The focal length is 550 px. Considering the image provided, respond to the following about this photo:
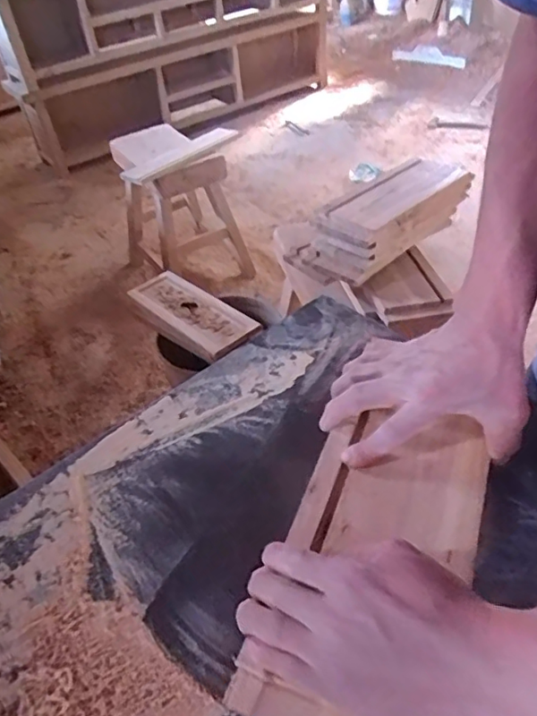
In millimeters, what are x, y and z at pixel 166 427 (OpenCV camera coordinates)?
(-101, 68, 543)

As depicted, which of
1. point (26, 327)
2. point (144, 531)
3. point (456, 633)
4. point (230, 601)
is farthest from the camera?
point (26, 327)

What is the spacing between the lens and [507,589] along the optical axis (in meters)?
0.40

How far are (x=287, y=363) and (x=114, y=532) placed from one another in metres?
0.24

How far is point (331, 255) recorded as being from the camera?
3.322 ft

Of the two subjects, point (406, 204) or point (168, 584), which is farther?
point (406, 204)

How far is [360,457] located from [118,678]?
0.23m

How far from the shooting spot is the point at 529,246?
41.6cm

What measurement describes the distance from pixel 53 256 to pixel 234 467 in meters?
2.00

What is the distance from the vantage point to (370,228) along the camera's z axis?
3.065 feet

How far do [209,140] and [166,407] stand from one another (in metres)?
1.41

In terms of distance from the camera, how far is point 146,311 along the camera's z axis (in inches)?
47.67

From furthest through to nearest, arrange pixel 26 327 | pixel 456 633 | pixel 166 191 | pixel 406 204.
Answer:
pixel 26 327 → pixel 166 191 → pixel 406 204 → pixel 456 633

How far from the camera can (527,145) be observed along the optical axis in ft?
1.31

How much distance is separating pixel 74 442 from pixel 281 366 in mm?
1133

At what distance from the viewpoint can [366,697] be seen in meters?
0.32

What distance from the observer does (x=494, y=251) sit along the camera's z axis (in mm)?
431

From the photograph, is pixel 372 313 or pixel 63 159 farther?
pixel 63 159

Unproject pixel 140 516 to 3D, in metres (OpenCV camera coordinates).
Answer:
(-0.108, 0.135, 0.470)

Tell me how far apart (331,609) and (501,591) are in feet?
0.48

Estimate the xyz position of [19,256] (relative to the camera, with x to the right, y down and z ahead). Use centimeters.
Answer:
(-104.0, -42.4, 225.8)

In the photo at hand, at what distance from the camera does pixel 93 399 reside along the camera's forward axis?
5.592 ft

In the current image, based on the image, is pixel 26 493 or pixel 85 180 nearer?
pixel 26 493
